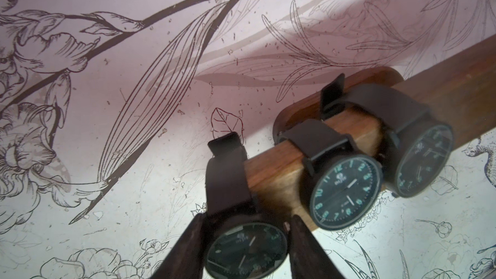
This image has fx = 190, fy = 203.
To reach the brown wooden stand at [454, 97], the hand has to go right.
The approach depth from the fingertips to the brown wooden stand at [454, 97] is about 3.0 centimeters.
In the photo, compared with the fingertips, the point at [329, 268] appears lower.
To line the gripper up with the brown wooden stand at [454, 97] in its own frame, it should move 10.9 centimeters right and 5.4 centimeters up.
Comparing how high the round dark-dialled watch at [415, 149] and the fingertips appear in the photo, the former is higher.
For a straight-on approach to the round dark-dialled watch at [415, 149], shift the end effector 7.9 centimeters right and 3.7 centimeters up.
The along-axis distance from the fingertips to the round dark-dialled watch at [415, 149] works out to 1.0 centimeters.
